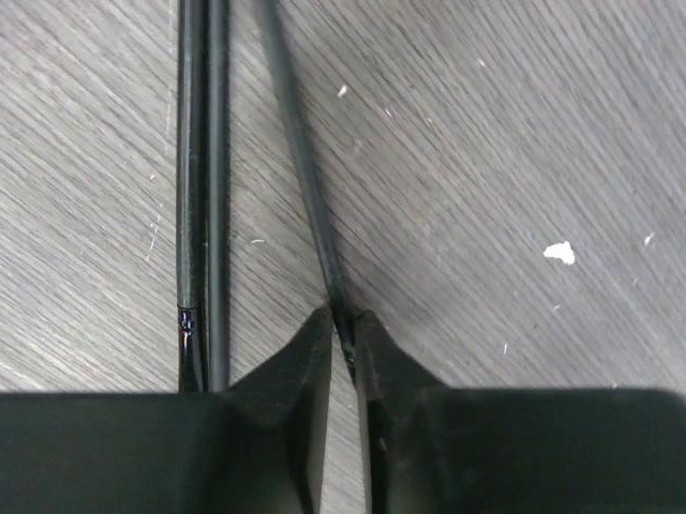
| pixel (680, 40) depth | 11.9 cm. |
| pixel (440, 168) distance from lens | 13.2 cm. |
| more distant of pixel (644, 328) / pixel (552, 85) | Pixel (644, 328). |
| pixel (666, 125) range from camera | 12.8 cm. |
| camera-to-pixel (641, 189) distance | 13.6 cm. |
